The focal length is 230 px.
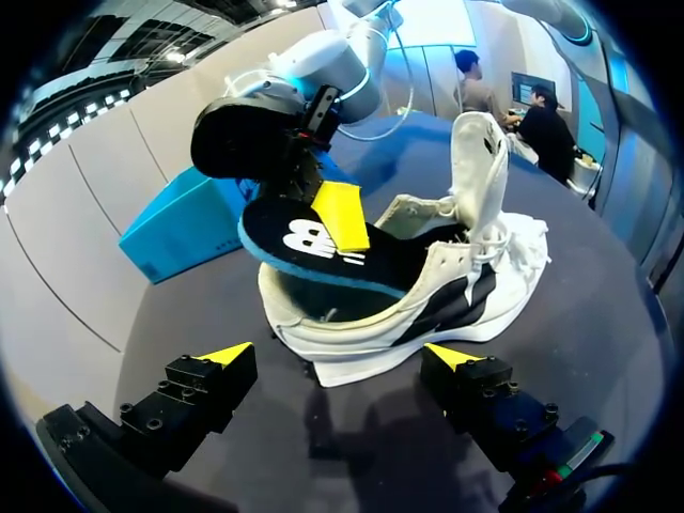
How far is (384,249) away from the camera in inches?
5.24

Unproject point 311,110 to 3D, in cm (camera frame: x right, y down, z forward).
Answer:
(-2.1, -11.0, 13.7)

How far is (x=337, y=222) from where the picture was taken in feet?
0.392

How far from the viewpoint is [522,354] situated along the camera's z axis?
5.76 inches

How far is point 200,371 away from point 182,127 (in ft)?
9.037

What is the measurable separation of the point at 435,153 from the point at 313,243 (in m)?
0.483

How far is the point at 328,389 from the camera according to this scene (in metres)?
0.183

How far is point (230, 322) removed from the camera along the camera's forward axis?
269mm

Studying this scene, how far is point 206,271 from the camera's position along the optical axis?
36.6 cm

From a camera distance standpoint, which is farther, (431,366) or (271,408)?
(271,408)

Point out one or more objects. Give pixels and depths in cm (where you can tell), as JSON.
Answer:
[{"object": "shoe", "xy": [428, 306]}, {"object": "insole", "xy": [306, 245], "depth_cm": 11.0}]

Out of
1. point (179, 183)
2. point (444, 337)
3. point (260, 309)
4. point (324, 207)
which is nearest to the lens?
point (324, 207)

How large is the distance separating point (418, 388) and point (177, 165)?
8.860 feet

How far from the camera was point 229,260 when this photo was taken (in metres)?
0.368

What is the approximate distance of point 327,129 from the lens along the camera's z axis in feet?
0.496

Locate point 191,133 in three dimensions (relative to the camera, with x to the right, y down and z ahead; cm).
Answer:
(-163.1, -141.8, 179.0)

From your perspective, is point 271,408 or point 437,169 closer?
point 271,408

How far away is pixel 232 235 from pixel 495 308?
393 millimetres
